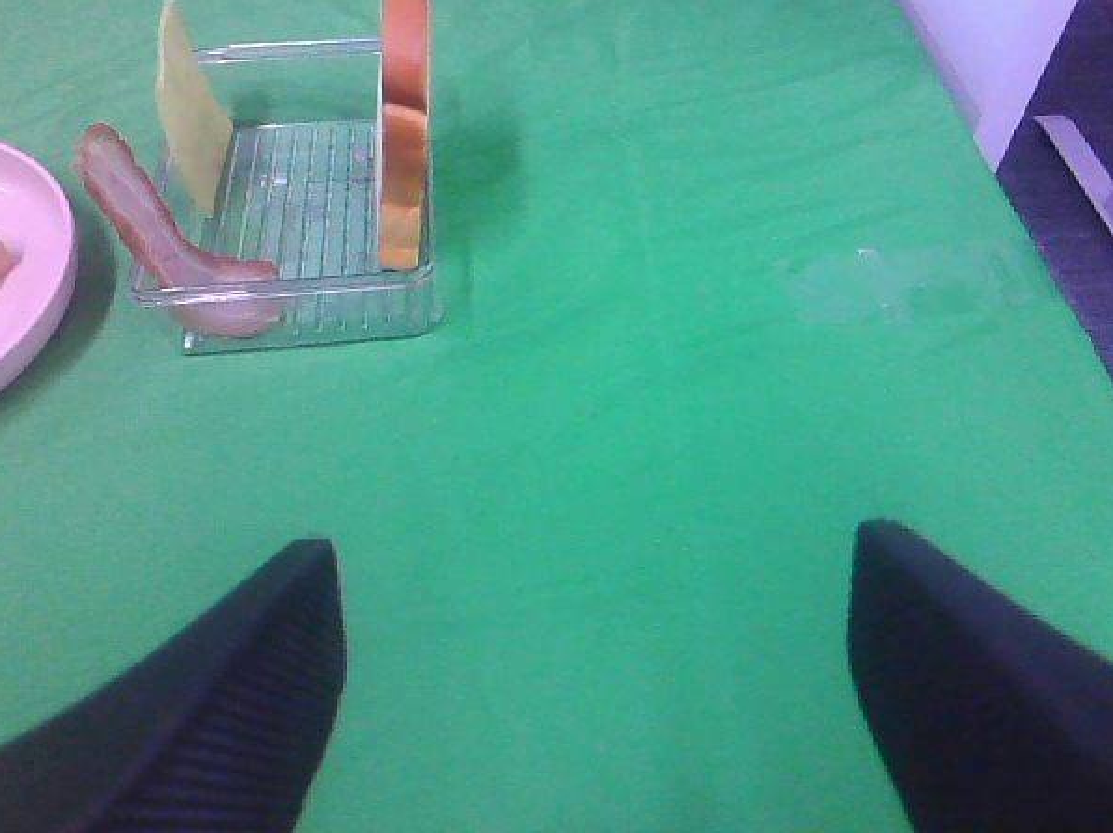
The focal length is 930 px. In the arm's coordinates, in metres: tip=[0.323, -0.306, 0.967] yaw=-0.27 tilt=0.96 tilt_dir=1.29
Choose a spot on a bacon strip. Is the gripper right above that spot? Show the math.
Bacon strip: pixel (110, 172)
Where the gripper would land: below the picture
Offset right in the picture: about -0.194 m
Offset up in the picture: about 0.247 m
Picture right, in the arm's axes = (cos(yaw), sin(yaw)) = (cos(-0.27), sin(-0.27)) = (0.964, -0.267)
Picture up, in the arm's axes = (-sin(yaw), cos(yaw)) = (0.267, 0.964)
Move = offset right * picture right + offset up * picture up = -0.194 * (0.964, -0.267) + 0.247 * (0.267, 0.964) = (-0.121, 0.290) m
New position = tip + move = (0.323, -0.306) + (-0.121, 0.290) = (0.202, -0.016) m
Length of the move = sqrt((-0.121)^2 + 0.290^2) = 0.314 m
Lined up (within 0.02 m)? 0.314 >= 0.02, so no
